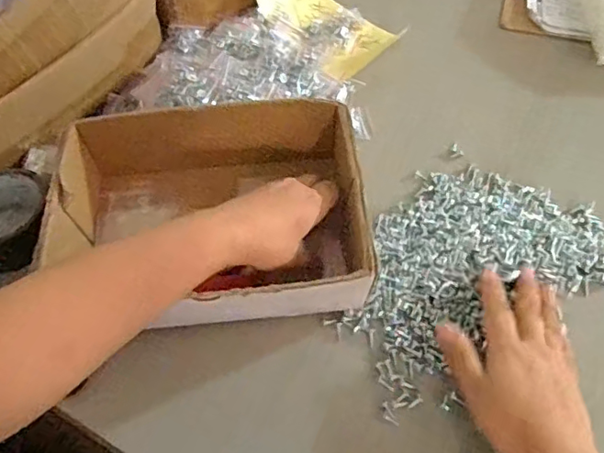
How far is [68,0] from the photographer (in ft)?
1.713

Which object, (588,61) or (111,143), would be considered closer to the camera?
(111,143)

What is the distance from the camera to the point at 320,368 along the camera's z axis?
0.481 metres

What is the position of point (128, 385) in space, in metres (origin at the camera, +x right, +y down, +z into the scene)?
(-0.143, 0.126, 0.479)

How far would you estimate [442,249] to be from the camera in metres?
0.500

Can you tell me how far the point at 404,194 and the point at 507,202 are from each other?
99mm

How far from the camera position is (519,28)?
0.703m

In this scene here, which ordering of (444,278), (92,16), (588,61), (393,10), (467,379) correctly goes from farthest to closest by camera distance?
(393,10)
(588,61)
(92,16)
(444,278)
(467,379)

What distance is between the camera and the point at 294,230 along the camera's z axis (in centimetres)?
42.3

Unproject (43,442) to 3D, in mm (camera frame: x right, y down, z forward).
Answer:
(-343, 279, 788)

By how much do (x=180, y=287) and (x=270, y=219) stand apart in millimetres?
79

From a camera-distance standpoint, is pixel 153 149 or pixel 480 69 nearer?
pixel 153 149

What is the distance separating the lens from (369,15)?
0.750 meters

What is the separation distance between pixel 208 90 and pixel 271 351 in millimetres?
283

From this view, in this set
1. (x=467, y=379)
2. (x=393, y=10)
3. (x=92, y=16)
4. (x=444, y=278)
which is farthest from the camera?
(x=393, y=10)

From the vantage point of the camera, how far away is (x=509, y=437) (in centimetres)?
38.5

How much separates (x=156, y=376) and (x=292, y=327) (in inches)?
4.70

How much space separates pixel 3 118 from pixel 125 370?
0.904 ft

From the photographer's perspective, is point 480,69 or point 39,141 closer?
point 39,141

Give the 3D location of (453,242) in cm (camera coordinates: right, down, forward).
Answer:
(13.5, 1.1, 50.1)

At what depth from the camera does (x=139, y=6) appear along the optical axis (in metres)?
0.614

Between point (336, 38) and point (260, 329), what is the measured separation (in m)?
0.401

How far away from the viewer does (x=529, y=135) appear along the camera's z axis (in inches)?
24.13
